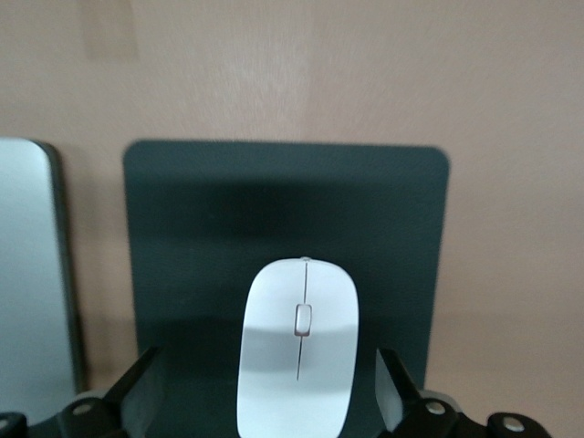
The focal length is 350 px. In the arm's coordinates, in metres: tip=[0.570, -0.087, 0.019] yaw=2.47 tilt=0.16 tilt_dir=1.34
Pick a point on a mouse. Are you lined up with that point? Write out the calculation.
Mouse: at (298, 345)
Spot straight below the gripper: (272, 338)
Offset right in the image ≈ 0.013 m
Offset up in the image ≈ -0.004 m
Image right, in the arm's axes = (cos(yaw), sin(yaw)) = (cos(2.47), sin(2.47)) = (-0.783, 0.622)
Image up, in the arm's axes = (-sin(yaw), cos(yaw)) = (-0.622, -0.783)
Move = offset right * image right + offset up * image up = 0.013 * (-0.783, 0.622) + (-0.004) * (-0.622, -0.783) = (-0.008, 0.011) m
Target = tip + move = (0.570, -0.087) + (-0.008, 0.011) = (0.562, -0.076) m
Length of the move = sqrt((-0.008)^2 + 0.011^2) = 0.014 m
Lined up (within 0.02 m)? 0.014 < 0.02, so yes
